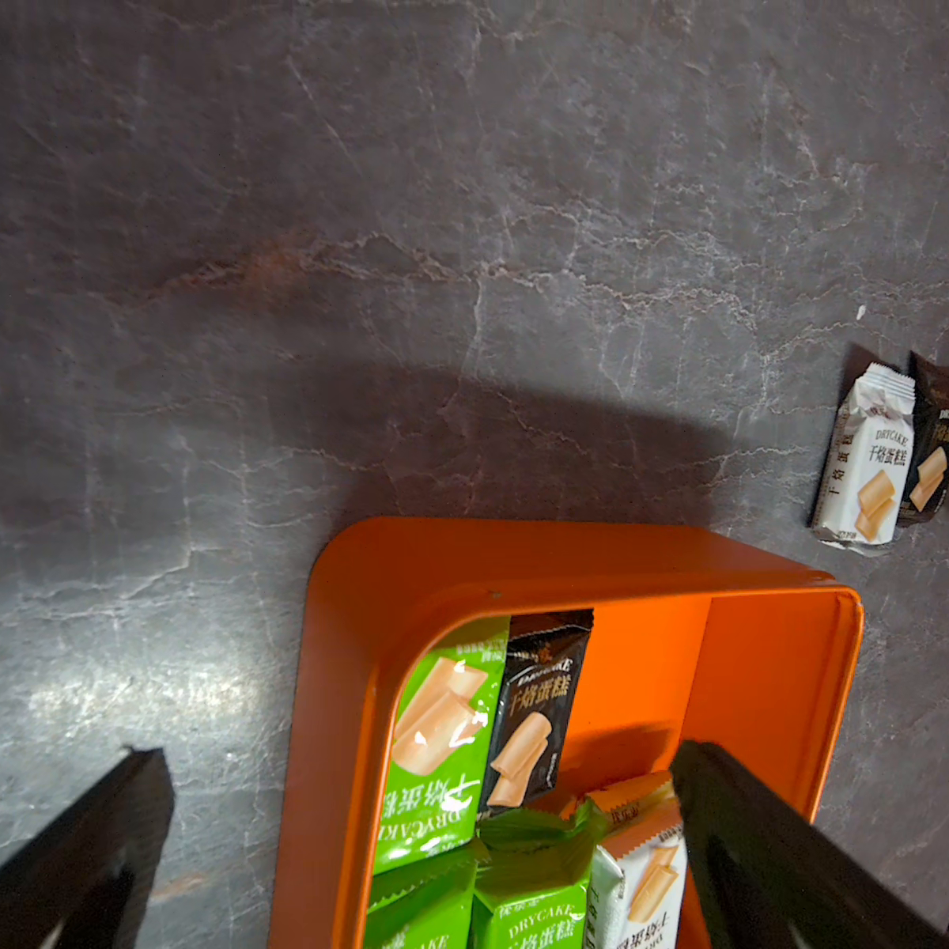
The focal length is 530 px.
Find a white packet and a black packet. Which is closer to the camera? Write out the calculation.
White packet: at (864, 476), depth ≈ 25.5 cm
Black packet: at (943, 393), depth ≈ 28.1 cm
Depths: 25.5 < 28.1
Closer: white packet
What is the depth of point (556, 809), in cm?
22.0
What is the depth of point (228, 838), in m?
0.16
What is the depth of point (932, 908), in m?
0.48
